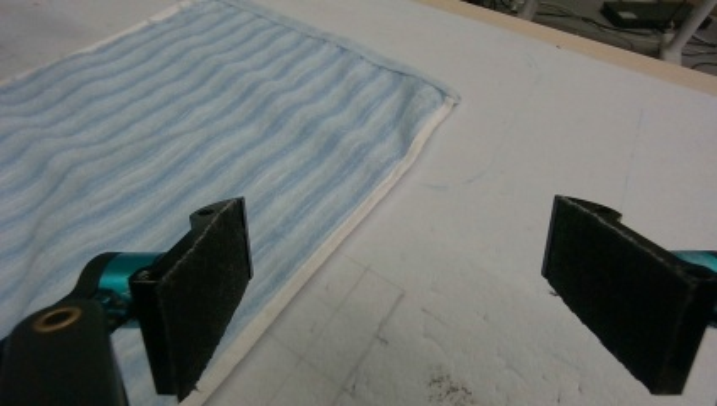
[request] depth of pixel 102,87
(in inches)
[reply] Approximately 9.9in.
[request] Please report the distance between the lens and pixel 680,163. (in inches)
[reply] Close to 8.6in.
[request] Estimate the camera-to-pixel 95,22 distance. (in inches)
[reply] Roughly 12.1in.
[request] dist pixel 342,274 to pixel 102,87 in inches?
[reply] Around 8.6in, point to point.
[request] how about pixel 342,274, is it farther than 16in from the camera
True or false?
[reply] false
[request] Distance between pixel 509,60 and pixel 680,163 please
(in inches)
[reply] They're about 5.3in apart.
